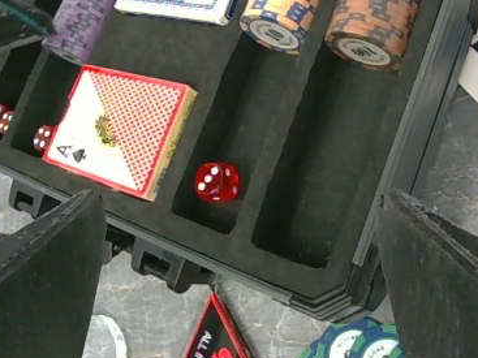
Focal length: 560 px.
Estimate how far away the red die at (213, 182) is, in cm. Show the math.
True size ≈ 2.2 cm
Endpoints: (196, 182), (239, 182)
Apparent size = 239 − 196 = 43 px
Depth = focal length × true size / apparent size = 560 × 2.2 / 43 = 28.7 cm
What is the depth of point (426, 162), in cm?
27.5
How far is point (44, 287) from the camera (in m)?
0.104
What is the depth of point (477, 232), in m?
0.274
